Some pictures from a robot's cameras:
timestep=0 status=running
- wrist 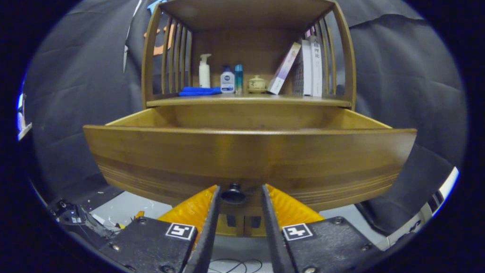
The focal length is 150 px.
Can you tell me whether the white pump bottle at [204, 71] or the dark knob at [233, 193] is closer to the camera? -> the dark knob
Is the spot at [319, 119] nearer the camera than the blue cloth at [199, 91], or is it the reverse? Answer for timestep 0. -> the spot at [319, 119]
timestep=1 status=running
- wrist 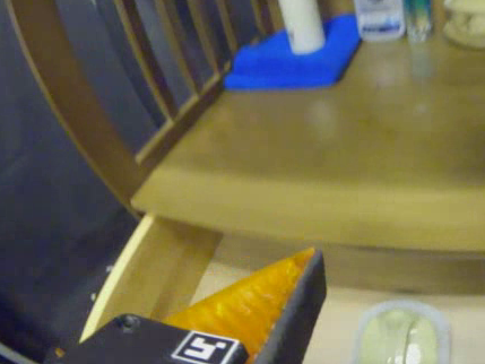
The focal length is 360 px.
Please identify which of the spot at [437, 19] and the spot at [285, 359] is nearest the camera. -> the spot at [285, 359]
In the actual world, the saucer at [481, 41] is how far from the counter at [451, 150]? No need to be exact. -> 0.18 meters
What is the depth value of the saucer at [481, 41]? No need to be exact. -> 0.29 meters
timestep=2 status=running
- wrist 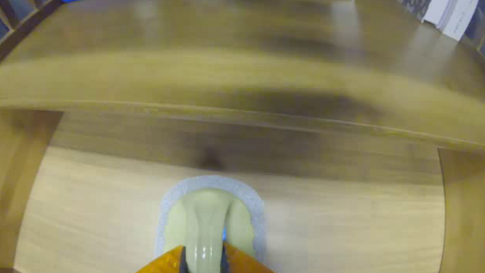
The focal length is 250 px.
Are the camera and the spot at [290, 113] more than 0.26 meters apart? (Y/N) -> N
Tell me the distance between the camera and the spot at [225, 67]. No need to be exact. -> 0.14 meters
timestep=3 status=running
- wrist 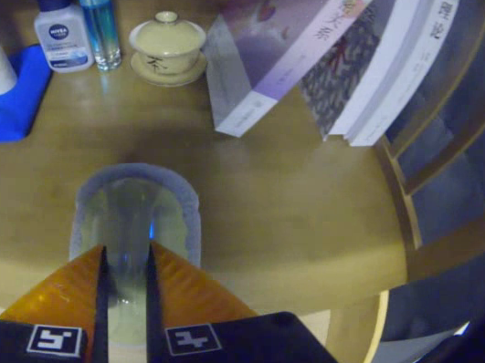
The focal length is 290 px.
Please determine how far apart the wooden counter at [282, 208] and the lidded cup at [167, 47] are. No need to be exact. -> 0.20 meters
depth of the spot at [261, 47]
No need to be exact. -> 0.21 meters
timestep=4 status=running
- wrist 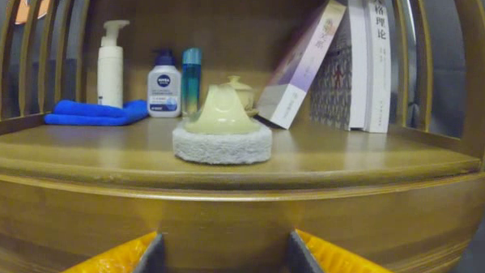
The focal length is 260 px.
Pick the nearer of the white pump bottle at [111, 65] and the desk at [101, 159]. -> the desk
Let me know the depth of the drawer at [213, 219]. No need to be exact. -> 0.14 meters
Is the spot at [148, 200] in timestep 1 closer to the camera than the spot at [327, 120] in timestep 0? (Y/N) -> Y
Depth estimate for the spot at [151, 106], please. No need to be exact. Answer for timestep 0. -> 0.35 meters
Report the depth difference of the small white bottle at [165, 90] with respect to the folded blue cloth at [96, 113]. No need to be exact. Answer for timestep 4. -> 0.10 meters
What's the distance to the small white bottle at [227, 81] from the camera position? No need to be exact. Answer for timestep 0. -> 0.59 meters
